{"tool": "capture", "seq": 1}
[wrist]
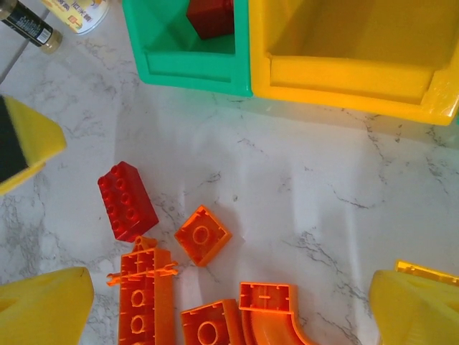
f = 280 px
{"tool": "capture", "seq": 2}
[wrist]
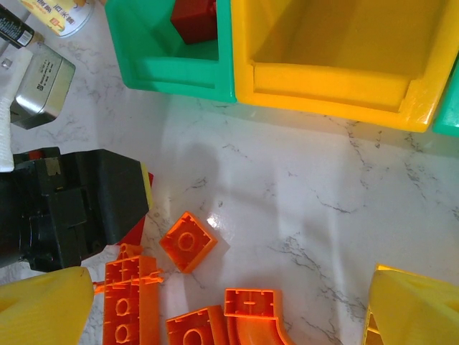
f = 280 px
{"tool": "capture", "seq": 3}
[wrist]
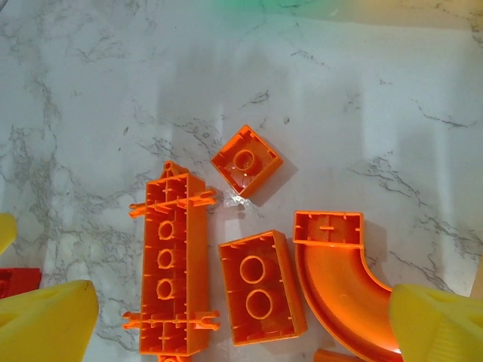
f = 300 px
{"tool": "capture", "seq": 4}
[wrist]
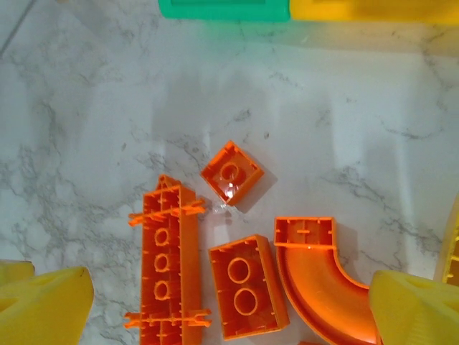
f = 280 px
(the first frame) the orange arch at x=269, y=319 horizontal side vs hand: right
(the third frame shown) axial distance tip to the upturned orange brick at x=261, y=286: 4.4 cm
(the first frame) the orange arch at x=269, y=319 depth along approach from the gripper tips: 4.4 cm
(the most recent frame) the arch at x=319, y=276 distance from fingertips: 7.1 cm
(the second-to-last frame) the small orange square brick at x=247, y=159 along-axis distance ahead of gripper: 9.7 cm
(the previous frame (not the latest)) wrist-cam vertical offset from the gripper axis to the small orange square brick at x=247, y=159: up: 1.1 cm
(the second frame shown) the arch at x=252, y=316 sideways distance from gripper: right: 1.2 cm
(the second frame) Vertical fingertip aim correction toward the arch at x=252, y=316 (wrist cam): down
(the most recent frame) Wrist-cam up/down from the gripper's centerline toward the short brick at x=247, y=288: down
